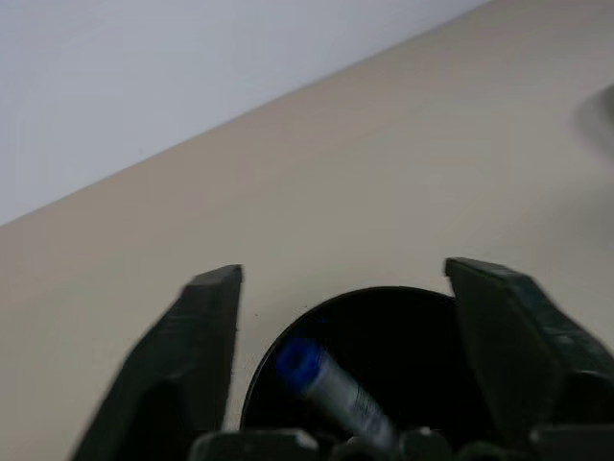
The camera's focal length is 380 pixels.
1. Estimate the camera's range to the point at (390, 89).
442 mm
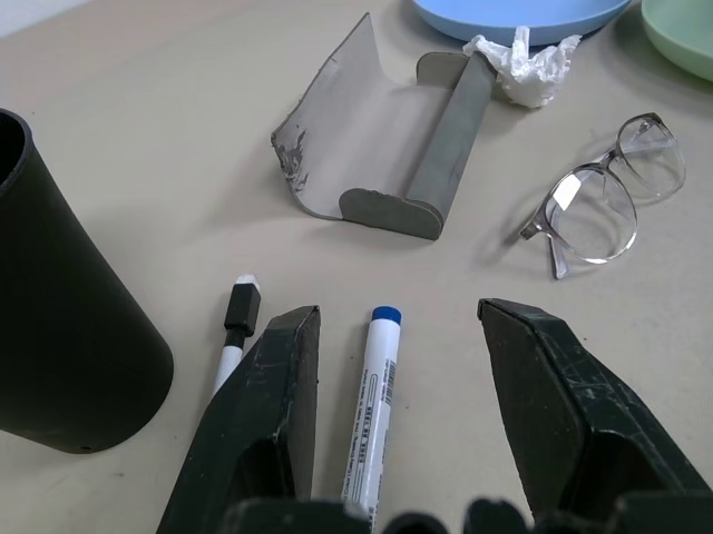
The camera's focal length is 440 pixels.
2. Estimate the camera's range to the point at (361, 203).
192 mm
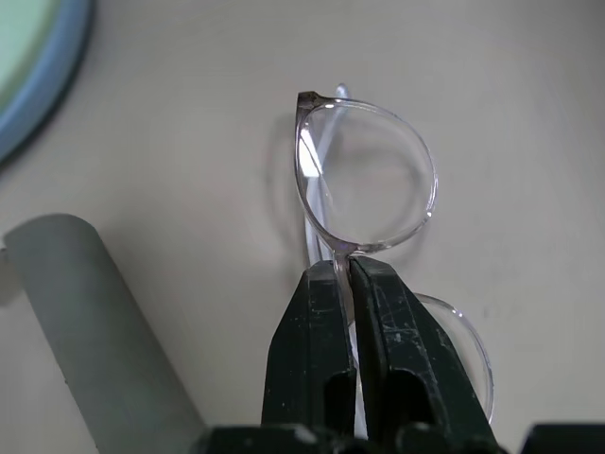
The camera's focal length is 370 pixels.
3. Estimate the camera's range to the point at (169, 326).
116 mm
